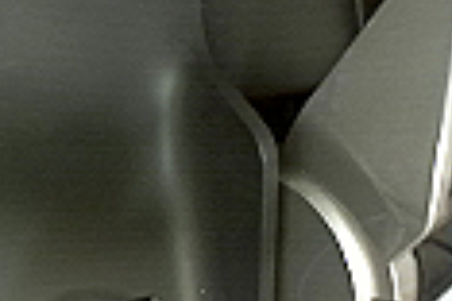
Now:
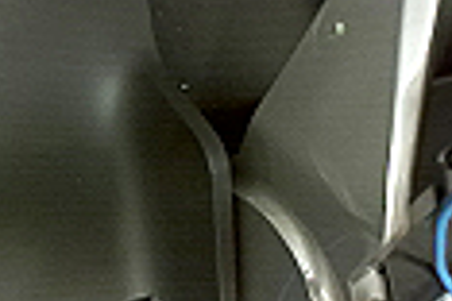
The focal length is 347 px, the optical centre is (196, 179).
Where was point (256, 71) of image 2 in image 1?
[288, 61]
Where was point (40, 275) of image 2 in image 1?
[100, 252]
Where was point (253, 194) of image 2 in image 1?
[298, 182]
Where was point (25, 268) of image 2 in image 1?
[87, 245]
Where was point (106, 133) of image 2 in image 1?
[160, 121]
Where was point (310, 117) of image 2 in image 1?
[360, 114]
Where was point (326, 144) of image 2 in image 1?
[374, 139]
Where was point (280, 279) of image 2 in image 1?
[320, 259]
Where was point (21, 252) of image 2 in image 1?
[85, 231]
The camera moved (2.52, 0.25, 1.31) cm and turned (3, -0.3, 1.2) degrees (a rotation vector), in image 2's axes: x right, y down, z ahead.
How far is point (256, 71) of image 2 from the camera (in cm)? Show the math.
Same point in image 1: (288, 61)
Lens distortion: small
Corrected for the turn = (288, 61) rotated by (-3, 0.3, -1.2) degrees = (286, 79)
Parallax in x = 286 - 256 = 30 px
Pixels from centre = 286 - 196 = 90 px
Depth = (focal length * move right - pixels from centre * move ahead) / parallax = (347 * 2.52 - 90 * 1.31) / 30 = (874.44 - 117.9) / 30 = 756.54 / 30 = 25.2 cm
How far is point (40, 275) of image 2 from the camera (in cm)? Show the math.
Same point in image 1: (100, 252)
Lens distortion: small
Corrected for the turn = (100, 252) rotated by (-3, 0.3, -1.2) degrees = (103, 273)
Parallax in x = 103 - 40 = 63 px
Pixels from centre = 103 - 196 = -93 px
Depth = (focal length * move right - pixels from centre * move ahead) / parallax = (347 * 2.52 - (-93) * 1.31) / 63 = (874.44 - (-121.83)) / 63 = 996.27 / 63 = 15.8 cm
